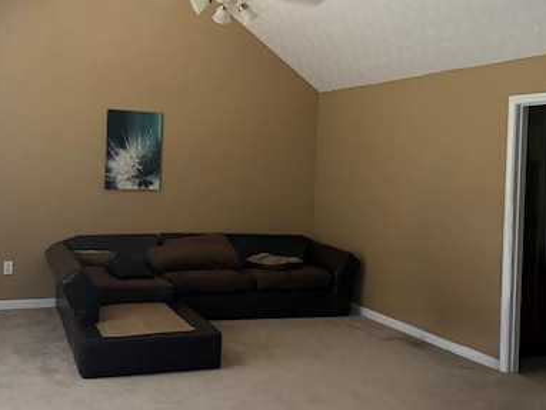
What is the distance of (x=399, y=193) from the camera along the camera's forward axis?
612 centimetres

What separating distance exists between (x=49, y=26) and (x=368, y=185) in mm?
3364

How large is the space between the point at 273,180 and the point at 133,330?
299 centimetres

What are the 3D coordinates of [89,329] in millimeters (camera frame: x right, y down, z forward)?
(-1248, 841, 4687)

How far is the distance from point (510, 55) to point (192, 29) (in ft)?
10.8

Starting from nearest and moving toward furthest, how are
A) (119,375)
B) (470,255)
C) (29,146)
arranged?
1. (119,375)
2. (470,255)
3. (29,146)

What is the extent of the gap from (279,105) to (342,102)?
27.5 inches

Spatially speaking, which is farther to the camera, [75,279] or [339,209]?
[339,209]

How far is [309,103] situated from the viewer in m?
7.44

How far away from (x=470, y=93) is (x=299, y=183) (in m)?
2.57

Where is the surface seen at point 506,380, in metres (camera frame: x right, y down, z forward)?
(1.61, 1.21, 4.79)

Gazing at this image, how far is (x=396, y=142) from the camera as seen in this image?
242 inches

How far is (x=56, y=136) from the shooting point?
6.36m

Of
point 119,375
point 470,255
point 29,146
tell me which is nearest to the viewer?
point 119,375

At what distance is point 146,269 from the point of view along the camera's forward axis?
6248 mm

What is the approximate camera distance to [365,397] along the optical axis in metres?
4.34

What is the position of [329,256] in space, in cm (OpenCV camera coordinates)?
(55, 50, 669)

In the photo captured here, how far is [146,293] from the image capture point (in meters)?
5.68

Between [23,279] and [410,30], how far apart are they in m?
4.09

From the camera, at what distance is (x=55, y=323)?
5814 mm

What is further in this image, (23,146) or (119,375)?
(23,146)

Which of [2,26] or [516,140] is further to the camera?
[2,26]

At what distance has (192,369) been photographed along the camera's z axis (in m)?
4.67
